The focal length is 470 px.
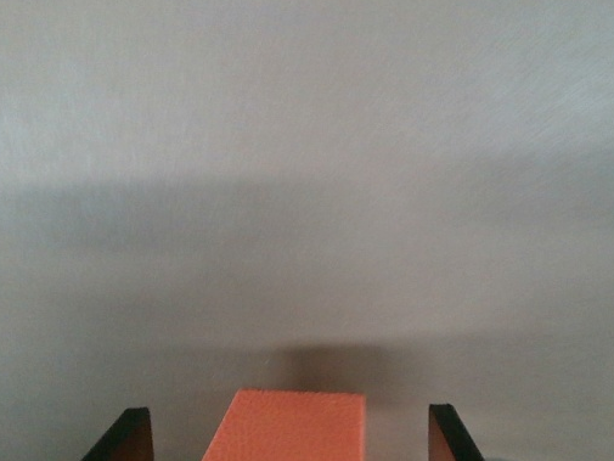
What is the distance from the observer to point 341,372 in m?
0.230

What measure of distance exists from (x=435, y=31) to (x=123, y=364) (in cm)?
22.0

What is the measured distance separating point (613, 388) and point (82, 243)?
26.6cm

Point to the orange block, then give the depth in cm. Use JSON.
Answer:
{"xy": [286, 457], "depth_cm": 17.0}

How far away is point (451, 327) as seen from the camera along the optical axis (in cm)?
21.8

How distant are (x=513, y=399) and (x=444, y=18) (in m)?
0.177

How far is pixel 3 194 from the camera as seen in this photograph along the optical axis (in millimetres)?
239

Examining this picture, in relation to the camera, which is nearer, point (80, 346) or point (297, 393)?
point (297, 393)

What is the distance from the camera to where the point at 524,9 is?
7.62 inches

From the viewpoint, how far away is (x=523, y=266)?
0.210 meters

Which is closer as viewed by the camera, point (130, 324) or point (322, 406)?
point (322, 406)

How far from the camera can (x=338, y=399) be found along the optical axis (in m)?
0.207

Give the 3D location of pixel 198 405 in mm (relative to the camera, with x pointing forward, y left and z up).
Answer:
(243, 56, -91)

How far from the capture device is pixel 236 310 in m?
0.232

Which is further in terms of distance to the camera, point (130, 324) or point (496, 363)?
point (130, 324)

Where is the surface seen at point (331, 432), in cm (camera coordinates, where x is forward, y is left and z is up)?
(18.5, -1.0, -8.0)

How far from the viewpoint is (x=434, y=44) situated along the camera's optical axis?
0.658ft

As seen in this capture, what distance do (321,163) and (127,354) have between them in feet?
0.461
